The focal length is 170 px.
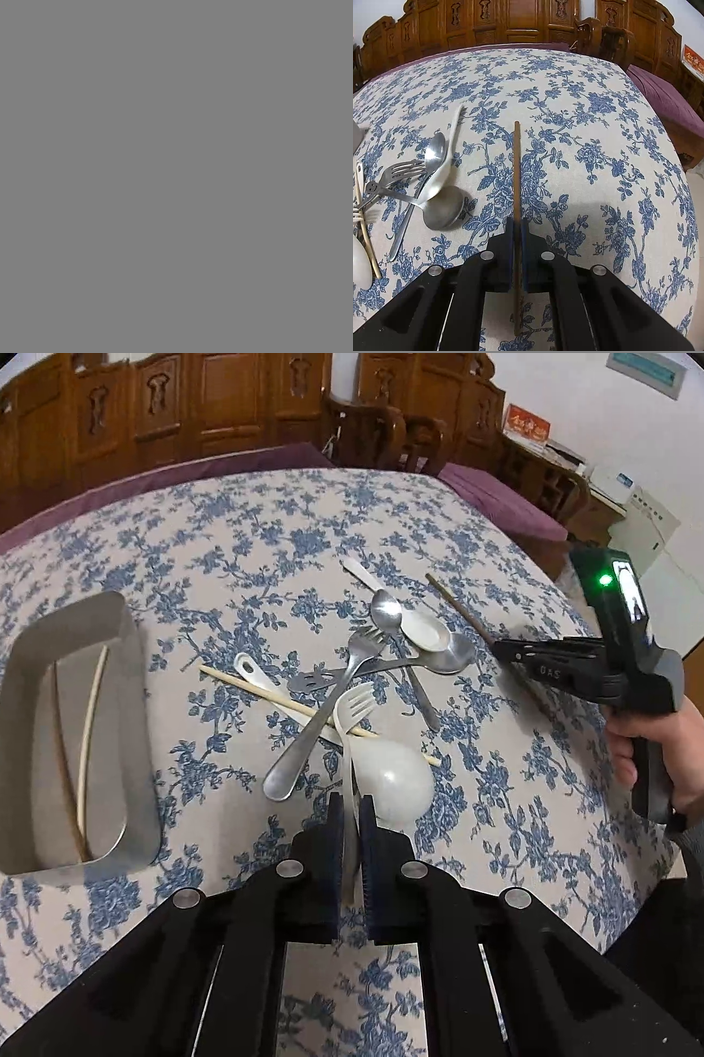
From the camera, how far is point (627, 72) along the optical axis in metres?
0.54

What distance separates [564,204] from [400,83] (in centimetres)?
51.7

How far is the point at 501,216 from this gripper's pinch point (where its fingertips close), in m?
0.02

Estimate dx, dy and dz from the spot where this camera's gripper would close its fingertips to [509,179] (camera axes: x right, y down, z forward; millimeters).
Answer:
(-10, -38, 24)

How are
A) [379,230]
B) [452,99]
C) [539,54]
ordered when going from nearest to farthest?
1. [379,230]
2. [452,99]
3. [539,54]

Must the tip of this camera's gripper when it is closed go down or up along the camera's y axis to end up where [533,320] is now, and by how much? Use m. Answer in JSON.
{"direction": "down", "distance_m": 0.064}

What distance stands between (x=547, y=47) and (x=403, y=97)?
0.81 m

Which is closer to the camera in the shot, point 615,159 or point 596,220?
point 596,220

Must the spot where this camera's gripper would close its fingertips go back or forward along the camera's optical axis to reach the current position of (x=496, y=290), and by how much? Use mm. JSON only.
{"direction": "back", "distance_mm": 67}

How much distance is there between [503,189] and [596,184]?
0.291 feet

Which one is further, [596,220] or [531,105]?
[531,105]

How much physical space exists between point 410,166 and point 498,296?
0.537 ft

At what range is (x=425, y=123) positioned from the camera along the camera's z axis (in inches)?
7.85

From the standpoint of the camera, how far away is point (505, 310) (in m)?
0.09

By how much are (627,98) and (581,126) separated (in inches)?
6.46

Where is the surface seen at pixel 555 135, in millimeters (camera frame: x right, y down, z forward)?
(31, -45, 183)

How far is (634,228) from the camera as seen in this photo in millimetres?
127

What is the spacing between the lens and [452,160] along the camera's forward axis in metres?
0.16

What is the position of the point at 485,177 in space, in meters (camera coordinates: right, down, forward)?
(-0.040, 0.002, 0.152)

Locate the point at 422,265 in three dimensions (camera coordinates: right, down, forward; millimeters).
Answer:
(-88, 76, 104)

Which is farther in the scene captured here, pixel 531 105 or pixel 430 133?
pixel 531 105

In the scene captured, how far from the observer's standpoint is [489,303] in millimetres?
94

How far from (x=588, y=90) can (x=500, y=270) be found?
11.39 inches

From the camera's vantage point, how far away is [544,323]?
0.09m

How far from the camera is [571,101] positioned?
8.87 inches

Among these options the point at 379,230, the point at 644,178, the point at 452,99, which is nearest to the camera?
the point at 379,230

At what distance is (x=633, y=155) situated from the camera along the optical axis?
0.568 ft
